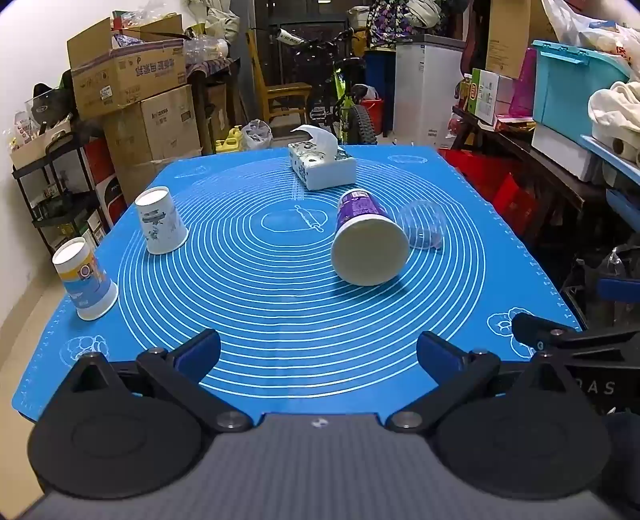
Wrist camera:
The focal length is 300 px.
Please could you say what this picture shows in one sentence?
The picture shows a black gripper in front of a blue-covered table holding cups and a tissue box in a cluttered room.
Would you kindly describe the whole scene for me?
A blue mat printed with white concentric circles covers a table, and on it are several paper cups, a clear plastic cup and a tissue box. A black gripper is visible along the bottom of the view. Behind the table is a cluttered room with cardboard boxes, a bicycle, a wooden chair and shelves of household items.
How far apart are the tissue box at (322, 162) and the blue mat at (280, 320) in real space, point to point? Give it in centimeters. A rough figure will do. Return JSON.
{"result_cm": 29}
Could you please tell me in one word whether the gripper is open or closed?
Open
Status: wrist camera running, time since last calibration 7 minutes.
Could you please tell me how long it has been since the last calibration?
It has been 7 minutes since the last calibration.
